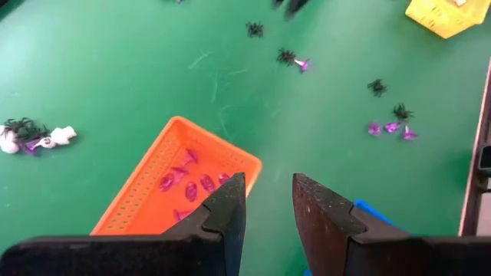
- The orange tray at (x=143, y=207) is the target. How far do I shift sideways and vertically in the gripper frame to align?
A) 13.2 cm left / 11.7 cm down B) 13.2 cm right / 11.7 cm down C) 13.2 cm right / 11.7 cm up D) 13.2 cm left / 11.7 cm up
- A
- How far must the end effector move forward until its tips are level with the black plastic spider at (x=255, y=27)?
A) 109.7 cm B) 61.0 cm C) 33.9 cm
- C
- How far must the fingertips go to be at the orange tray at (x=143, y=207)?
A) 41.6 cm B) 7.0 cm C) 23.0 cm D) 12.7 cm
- C
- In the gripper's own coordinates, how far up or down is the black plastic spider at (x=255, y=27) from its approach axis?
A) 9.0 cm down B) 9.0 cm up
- B
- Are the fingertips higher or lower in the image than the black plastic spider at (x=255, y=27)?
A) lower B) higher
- A
